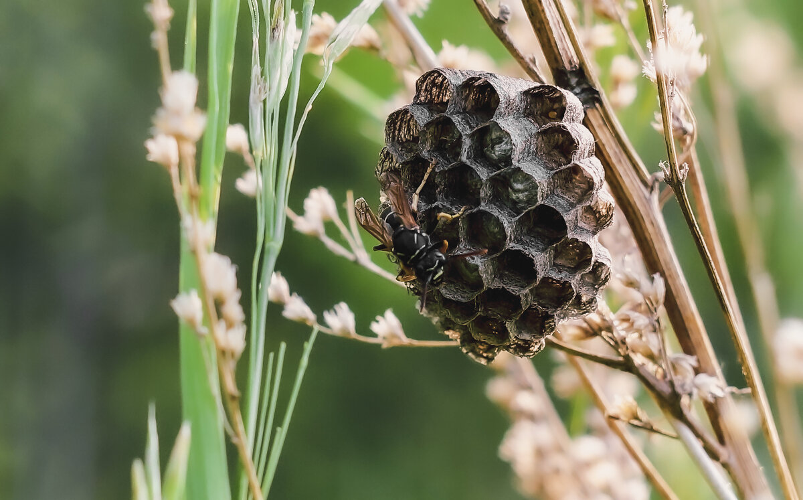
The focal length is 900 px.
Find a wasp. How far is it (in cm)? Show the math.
Location: (407, 235)
Edges: (380, 177), (439, 283)
Size in pixels = √((439 − 380)² + (283 − 177)²) = 121 px
Actual size ≈ 1.2 cm
Depth = focal length × actual size / size in pixels = 900 × 1.2 / 121 = 8.9 cm
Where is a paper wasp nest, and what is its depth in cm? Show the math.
Location: (504, 206)
Edges: (468, 71), (541, 348)
Size in pixels = √((541 − 468)² + (348 − 71)²) = 286 px
Actual size ≈ 2.7 cm
Depth = focal length × actual size / size in pixels = 900 × 2.7 / 286 = 8.5 cm
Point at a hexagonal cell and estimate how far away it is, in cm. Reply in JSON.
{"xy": [512, 191], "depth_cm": 8.2}
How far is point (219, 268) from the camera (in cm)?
7.4
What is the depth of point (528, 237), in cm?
8.5
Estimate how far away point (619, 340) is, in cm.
8.7
